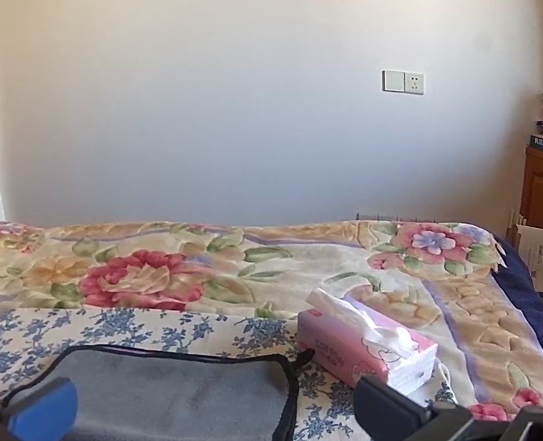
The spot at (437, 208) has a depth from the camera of 170.6 cm.
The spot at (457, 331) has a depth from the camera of 59.7 cm.
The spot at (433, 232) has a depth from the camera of 96.5 cm.
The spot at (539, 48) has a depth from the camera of 146.3 cm.
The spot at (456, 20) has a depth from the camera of 149.1 cm.
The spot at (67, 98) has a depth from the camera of 169.8 cm.
